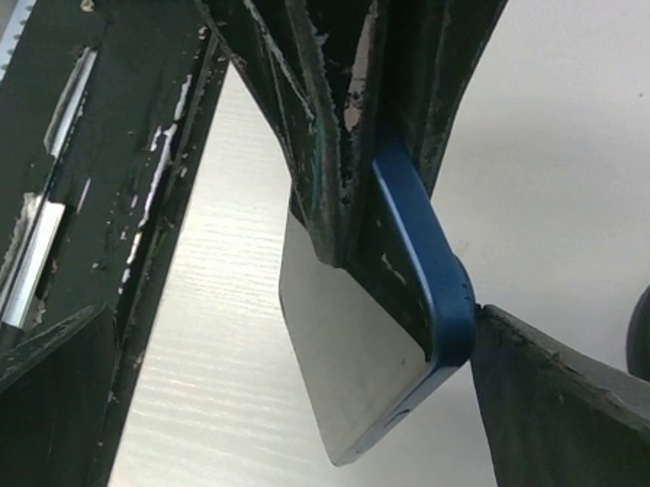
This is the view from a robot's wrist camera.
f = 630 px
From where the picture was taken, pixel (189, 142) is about 348 mm away.
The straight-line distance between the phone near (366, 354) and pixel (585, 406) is 54 mm.
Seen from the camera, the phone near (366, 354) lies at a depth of 136 mm.
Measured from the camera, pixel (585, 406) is 90 mm away.
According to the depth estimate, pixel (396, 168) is 110 mm from the camera.
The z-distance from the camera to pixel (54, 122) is 352 mm.
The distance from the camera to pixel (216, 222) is 330 mm.
